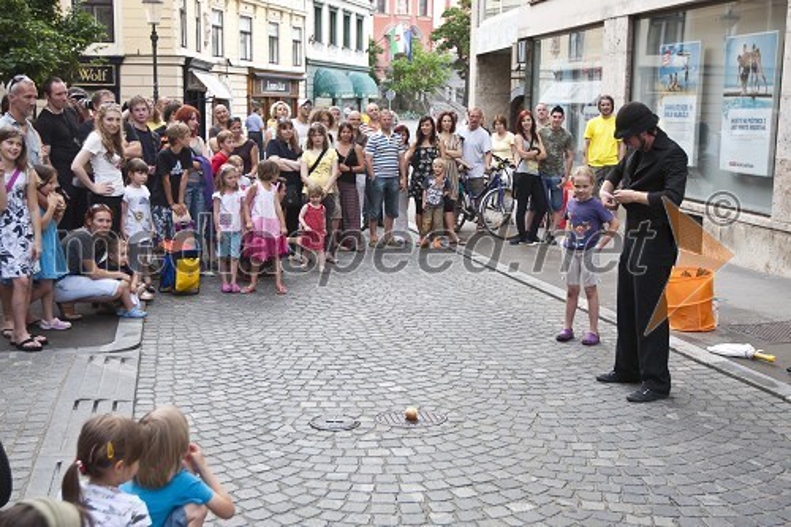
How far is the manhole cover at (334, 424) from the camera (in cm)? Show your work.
Opposite edges: (308, 423), (359, 424)
Physical size ≈ 31.4 cm
Size in pixels = √((359 - 308)² + (424 - 423)²) = 51 px
Focal length ≈ 940 px
Distance = focal length · physical size / size in pixels = 940 · 31.4 / 51 = 578.7 cm
